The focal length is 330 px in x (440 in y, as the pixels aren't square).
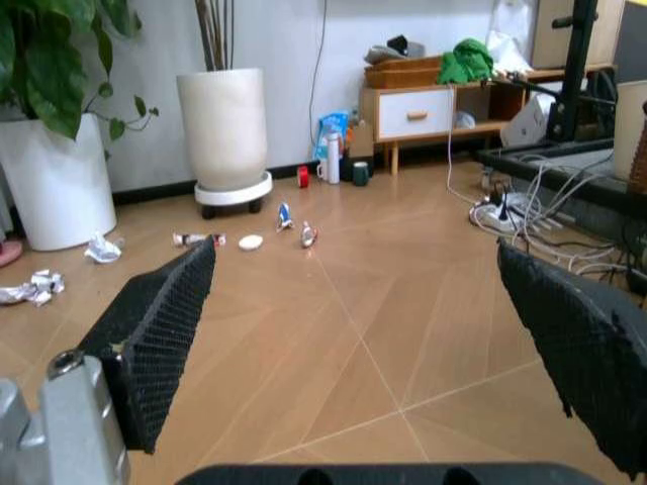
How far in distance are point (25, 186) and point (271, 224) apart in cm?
97.0

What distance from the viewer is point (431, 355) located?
737 millimetres

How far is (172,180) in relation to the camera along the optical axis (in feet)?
6.191

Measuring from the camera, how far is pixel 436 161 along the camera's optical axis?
7.033ft

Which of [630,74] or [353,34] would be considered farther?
[630,74]

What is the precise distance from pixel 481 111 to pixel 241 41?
1611 millimetres

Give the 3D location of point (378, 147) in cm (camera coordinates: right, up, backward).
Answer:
(36.9, 46.5, -208.7)

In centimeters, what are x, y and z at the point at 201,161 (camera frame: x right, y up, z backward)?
(-53.5, 27.8, -145.7)

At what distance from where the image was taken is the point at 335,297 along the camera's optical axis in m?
0.946

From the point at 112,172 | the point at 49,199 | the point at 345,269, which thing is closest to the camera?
the point at 345,269

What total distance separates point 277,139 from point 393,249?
108.0 centimetres

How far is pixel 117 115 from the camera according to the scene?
1.736m

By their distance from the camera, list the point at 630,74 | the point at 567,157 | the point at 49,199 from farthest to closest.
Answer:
the point at 630,74 → the point at 567,157 → the point at 49,199

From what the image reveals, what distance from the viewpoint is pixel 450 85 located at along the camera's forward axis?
1847 millimetres

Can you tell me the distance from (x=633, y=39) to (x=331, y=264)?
2.584 metres

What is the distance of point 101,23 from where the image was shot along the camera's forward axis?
1.473 m

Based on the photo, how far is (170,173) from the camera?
1874 millimetres

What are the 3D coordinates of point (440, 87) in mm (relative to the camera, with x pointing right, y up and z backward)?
(672, 660, -1824)

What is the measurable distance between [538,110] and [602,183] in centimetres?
71.4

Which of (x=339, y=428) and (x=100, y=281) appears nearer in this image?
(x=339, y=428)

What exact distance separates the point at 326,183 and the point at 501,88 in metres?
1.268

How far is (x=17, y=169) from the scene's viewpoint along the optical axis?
124.9 centimetres

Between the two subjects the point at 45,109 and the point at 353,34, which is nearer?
the point at 45,109
